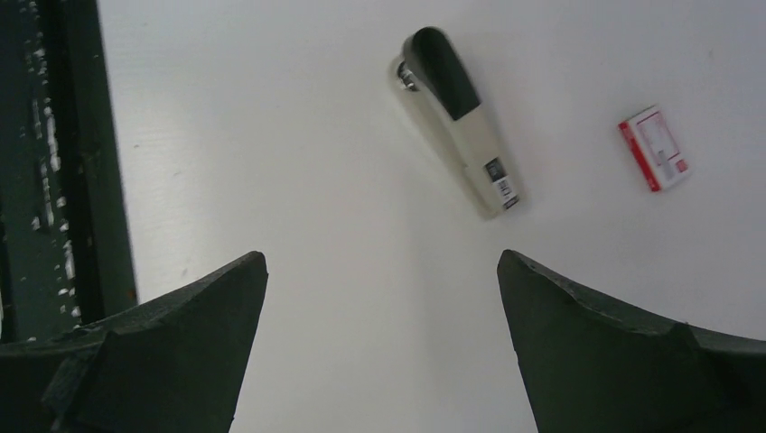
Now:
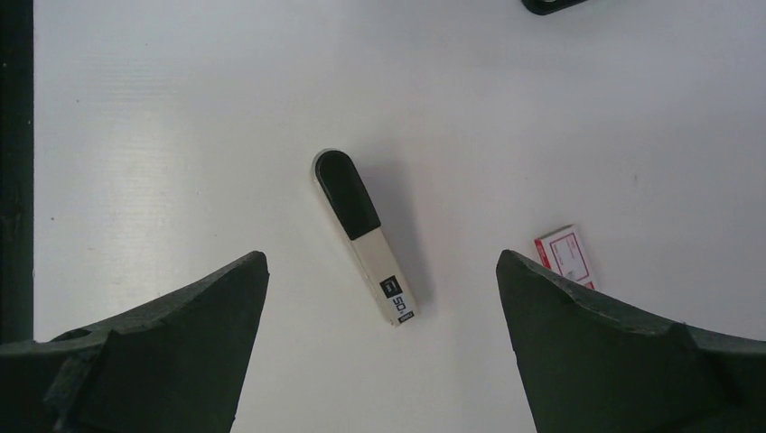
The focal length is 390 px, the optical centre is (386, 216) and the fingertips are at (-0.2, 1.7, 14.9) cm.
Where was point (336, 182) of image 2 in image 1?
[433, 60]
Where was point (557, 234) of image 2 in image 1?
[643, 113]
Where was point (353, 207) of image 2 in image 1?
[450, 88]
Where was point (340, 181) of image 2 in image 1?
[436, 60]
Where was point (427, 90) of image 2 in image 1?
out of view
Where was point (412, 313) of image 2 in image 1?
[517, 198]
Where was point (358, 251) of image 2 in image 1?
[458, 134]
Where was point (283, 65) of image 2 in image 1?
out of view
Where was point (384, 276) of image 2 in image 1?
[487, 158]
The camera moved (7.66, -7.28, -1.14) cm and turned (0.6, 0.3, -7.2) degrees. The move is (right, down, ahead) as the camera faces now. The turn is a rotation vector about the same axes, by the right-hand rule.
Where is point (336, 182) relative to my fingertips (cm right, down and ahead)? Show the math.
Same point in image 1: (433, 60)
Lens distortion: small
Without the rotation = (433, 60) rotated by (-0.6, -0.3, 7.2) degrees = (450, 72)
Disparity in x = 450 − 336 = 114 px
Pixels from centre = 450 − 386 = 64 px
Depth = (focal length × move right − pixels from centre × move ahead) ÷ disparity = (390 × 7.66 − 64 × (-1.14)) ÷ 114 = (2987.4 − (-72.96)) ÷ 114 = 3060.36 ÷ 114 = 26.8 cm
Right of the camera = (x − centre x) × depth ÷ focal length = (336 − 386) × 26.8 ÷ 390 = -3.4 cm
Down from the camera = (y − centre y) × depth ÷ focal length = (182 − 216) × 26.8 ÷ 390 = -2.3 cm
Offset = (right, down, depth) − fingertips = (-3.4, -2.3, 26.8) − (-0.2, 1.7, 14.9) = (-3.2, -4.0, 11.9) cm
Between the fingers? no
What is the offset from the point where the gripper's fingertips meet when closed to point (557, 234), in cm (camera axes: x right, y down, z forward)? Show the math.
Same point in image 1: (643, 113)
Lens distortion: small
Without the rotation = (643, 113) rotated by (-0.6, -0.3, 7.2) degrees = (650, 150)
Disparity in x = 650 − 557 = 93 px
Pixels from centre = 650 − 386 = 264 px
Depth = (focal length × move right − pixels from centre × move ahead) ÷ disparity = (390 × 7.66 − 264 × (-1.14)) ÷ 93 = (2987.4 − (-300.96)) ÷ 93 = 3288.36 ÷ 93 = 35.4 cm
Right of the camera ≈ 15.7 cm
Down from the camera ≈ 1.6 cm
Offset = (right, down, depth) − fingertips = (15.7, 1.6, 35.4) − (-0.2, 1.7, 14.9) = (15.9, -0.1, 20.5) cm
Between the fingers? no
